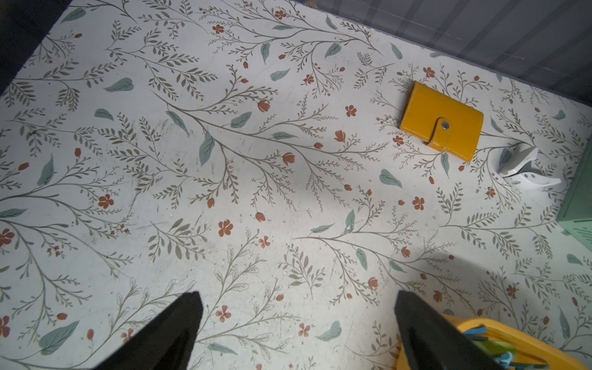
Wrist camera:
What's the grasp width for the yellow wallet, in m?
My estimate is 0.104 m.

